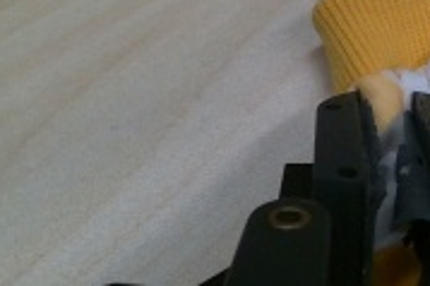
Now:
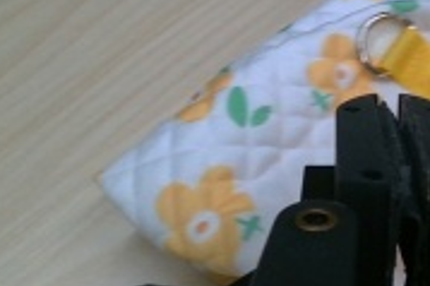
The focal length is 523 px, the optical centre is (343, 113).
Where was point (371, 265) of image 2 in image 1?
on the gripper
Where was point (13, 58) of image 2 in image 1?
[118, 165]
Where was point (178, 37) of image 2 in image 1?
hidden
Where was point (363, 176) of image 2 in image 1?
on the gripper
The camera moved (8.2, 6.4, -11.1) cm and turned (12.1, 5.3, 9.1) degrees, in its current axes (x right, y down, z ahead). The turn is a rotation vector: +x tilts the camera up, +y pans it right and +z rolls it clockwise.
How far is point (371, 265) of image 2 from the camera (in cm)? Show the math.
Match in image 1: it moves with the camera, so can't triangulate
Depth by eye: about 7.6 cm
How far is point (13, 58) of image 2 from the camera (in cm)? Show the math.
Match in image 1: (118, 165)
Lens distortion: small
Without the rotation = (118, 165) rotated by (-12.1, -5.3, -9.1) degrees = (66, 329)
Parallax in y = 329 - 58 = 271 px
Pixels from centre = 329 - 113 = 216 px
Depth = (focal length * move down - pixels from centre * move ahead) / parallax = (523 * 6.4 - 216 * (-11.1)) / 271 = (3347.2 - (-2397.6)) / 271 = 5744.8 / 271 = 21.2 cm
